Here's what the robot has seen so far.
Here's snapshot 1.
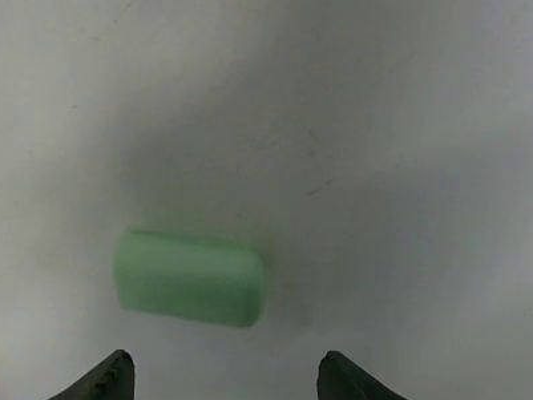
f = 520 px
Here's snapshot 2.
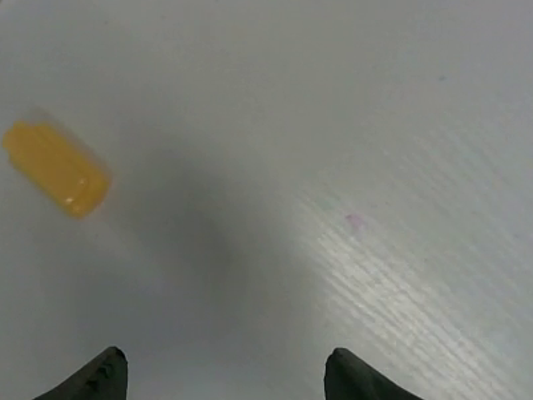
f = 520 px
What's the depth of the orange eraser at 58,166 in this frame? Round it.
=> Around 0.22m.
